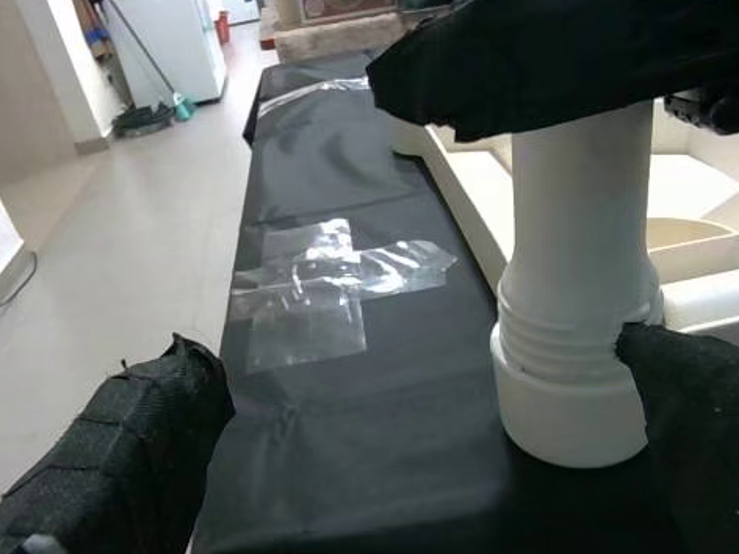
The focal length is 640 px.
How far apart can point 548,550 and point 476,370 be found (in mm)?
83

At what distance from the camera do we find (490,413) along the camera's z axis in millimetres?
246

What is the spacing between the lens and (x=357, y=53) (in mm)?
934

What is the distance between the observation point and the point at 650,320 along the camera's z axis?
7.62 inches

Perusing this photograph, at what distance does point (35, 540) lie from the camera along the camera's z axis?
0.057m

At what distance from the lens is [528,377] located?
0.209 metres

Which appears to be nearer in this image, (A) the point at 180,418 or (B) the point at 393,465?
(A) the point at 180,418

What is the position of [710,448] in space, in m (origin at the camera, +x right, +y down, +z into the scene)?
(0.042, 0.021, 0.078)

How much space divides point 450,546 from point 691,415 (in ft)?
0.471

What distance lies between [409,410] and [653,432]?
0.545ft

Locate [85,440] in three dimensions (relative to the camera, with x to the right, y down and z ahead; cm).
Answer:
(-3.1, 1.8, 7.1)

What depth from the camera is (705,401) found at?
79 mm

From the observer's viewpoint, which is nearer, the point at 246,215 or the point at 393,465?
the point at 393,465

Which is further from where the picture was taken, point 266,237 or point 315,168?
point 315,168

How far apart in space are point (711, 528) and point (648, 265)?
0.128 metres

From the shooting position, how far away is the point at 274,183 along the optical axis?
522 millimetres

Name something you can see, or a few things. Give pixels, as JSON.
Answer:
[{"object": "clear plastic bag", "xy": [329, 282]}]

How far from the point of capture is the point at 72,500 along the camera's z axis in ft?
0.204
